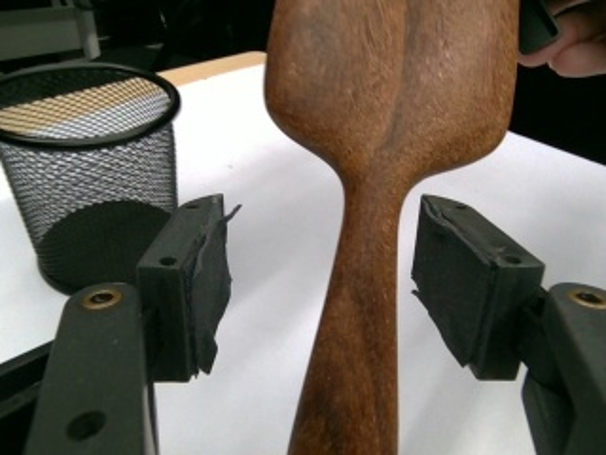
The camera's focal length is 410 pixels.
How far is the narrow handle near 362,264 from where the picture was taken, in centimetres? 11.9
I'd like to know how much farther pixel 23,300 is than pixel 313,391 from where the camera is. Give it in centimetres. 10.4
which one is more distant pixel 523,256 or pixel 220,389 pixel 220,389
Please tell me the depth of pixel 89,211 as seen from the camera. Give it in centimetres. 18.8
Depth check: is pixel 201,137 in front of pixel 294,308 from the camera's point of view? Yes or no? no
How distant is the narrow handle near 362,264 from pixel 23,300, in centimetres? 19.4
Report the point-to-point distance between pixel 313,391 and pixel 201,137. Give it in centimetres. 29.5
